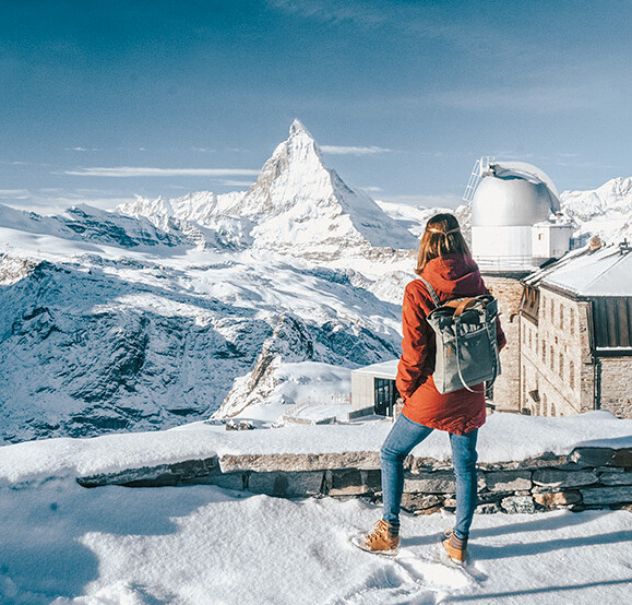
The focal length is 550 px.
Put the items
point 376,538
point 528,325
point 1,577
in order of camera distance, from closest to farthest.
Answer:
point 1,577
point 376,538
point 528,325

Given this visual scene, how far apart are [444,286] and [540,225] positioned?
2722 cm

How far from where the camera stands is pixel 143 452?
15.1 feet

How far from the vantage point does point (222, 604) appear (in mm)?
3535

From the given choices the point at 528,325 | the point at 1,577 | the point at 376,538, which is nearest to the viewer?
the point at 1,577

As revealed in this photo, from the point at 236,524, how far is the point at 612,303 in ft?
64.5

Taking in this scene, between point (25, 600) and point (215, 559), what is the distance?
3.96 ft

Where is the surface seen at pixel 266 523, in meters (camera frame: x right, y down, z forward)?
(-0.39, 1.77, 4.39)

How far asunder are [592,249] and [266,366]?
4644 cm

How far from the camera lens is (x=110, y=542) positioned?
3945 millimetres

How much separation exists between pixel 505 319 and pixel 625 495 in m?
25.6

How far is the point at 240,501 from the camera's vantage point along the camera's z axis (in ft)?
15.0

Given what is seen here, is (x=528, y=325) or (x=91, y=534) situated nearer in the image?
(x=91, y=534)

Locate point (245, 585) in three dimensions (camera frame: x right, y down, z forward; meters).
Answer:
(-0.48, 1.92, 3.72)

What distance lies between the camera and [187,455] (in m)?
4.65

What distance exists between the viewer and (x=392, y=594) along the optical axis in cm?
369

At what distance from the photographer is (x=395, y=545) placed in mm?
4167

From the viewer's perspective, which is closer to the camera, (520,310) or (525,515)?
(525,515)

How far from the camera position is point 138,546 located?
3.97 m

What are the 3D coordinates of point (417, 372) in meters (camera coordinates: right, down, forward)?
(0.70, 0.49, 3.78)

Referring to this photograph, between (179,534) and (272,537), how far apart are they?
2.30 ft

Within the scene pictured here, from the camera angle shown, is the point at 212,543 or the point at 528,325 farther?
the point at 528,325

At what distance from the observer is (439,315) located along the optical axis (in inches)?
147
